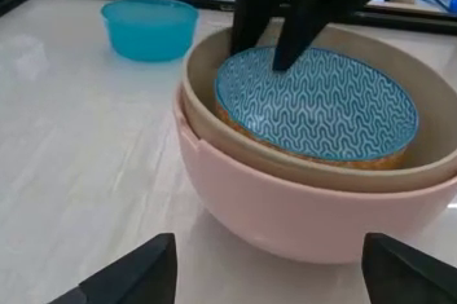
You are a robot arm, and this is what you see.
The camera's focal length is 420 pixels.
- Side offset from my fingertips to the pink bowl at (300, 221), in cm? No need to be exact. Reply in plain English.
- The horizontal offset in the image from the tool tip to the pink bowl is 2 centimeters to the right.
- How much further along its pointing direction must the tool tip go to reach the level of the pink bowl, in cm? No need to be exact. Reply in plain English.
- Ignoring sideways offset, the pink bowl is ahead of the fingertips along the gripper's pointing direction by 9 centimeters.
